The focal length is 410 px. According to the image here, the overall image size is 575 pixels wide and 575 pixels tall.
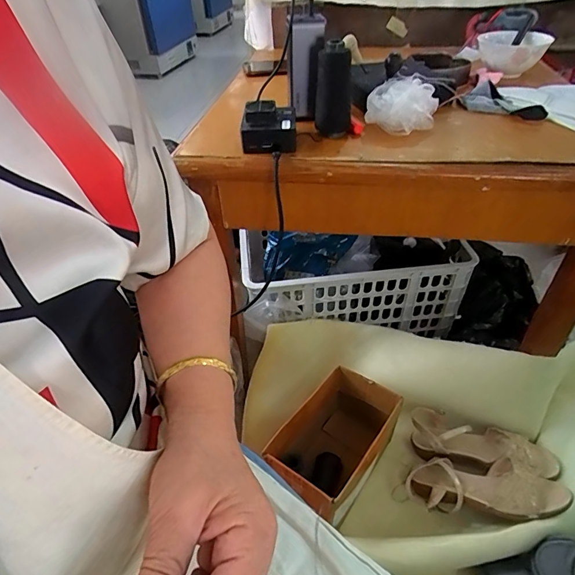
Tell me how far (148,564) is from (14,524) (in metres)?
0.065

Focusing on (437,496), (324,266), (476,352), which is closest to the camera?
(437,496)

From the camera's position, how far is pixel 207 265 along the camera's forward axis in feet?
1.176

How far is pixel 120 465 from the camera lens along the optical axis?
0.216 meters

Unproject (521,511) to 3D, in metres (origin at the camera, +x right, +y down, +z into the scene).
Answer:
(0.367, 0.350, 0.635)

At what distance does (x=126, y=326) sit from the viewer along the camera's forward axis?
0.259 meters

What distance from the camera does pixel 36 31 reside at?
0.178m

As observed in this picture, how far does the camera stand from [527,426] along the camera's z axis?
74.5cm

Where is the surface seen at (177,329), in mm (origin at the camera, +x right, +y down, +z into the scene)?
(-83, 32, 305)

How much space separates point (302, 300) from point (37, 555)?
2.234 feet

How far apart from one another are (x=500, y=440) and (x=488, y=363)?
153 millimetres

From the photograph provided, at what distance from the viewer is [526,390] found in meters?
0.730

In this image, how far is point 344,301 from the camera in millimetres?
861

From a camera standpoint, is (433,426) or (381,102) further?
(433,426)

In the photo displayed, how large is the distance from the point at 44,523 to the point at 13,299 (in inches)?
4.25

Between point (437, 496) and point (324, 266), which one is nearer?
point (437, 496)

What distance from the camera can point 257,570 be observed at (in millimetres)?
203

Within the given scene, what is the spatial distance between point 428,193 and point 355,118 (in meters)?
0.161

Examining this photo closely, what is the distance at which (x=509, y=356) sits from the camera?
732 millimetres

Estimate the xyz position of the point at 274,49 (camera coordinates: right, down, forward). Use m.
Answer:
(-0.032, -0.577, 0.985)

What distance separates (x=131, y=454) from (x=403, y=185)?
16.94 inches

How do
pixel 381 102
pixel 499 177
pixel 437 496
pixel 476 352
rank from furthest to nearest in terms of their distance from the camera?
1. pixel 476 352
2. pixel 437 496
3. pixel 381 102
4. pixel 499 177

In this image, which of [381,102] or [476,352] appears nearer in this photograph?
[381,102]
